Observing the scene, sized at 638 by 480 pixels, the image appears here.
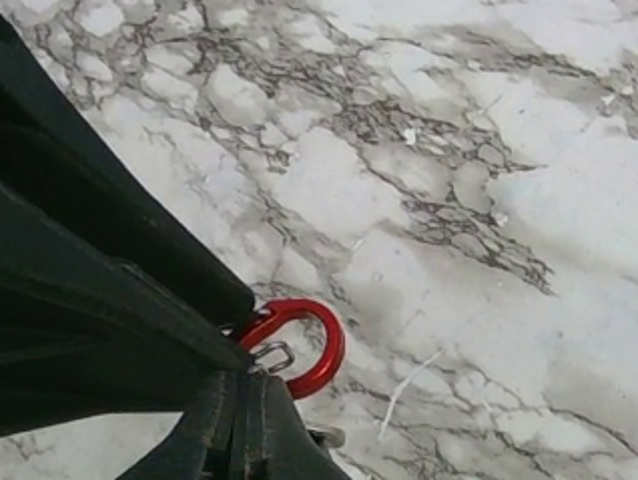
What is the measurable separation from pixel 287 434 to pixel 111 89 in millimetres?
307

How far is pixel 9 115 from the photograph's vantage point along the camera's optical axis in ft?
0.406

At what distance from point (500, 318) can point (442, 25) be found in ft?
0.487

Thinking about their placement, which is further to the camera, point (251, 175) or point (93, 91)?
point (93, 91)

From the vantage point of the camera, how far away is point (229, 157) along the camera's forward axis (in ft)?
1.168

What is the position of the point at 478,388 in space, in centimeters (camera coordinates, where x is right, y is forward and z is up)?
(5.9, 29.7, -5.6)

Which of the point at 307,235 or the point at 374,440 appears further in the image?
the point at 307,235

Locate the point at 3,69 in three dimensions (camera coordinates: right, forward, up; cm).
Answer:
(-4.9, 12.2, 2.6)

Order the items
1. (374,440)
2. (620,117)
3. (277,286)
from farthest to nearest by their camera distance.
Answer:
1. (620,117)
2. (277,286)
3. (374,440)

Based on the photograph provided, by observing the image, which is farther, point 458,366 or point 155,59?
point 155,59

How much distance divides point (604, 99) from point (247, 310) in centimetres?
24.2

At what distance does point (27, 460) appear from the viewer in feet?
0.983

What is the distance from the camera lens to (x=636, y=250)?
0.316m

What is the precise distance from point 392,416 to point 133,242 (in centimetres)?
17.4

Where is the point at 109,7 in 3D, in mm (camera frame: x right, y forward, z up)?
(-108, 407, 119)

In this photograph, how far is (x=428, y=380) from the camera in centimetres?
30.0

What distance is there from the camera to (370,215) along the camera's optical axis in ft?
1.100

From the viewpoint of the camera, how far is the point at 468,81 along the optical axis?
0.362 meters

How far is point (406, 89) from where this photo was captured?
363mm

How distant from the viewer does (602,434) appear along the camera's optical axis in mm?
284

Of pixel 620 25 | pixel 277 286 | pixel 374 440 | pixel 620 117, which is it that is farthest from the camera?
pixel 620 25

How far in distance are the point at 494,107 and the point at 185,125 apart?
139mm
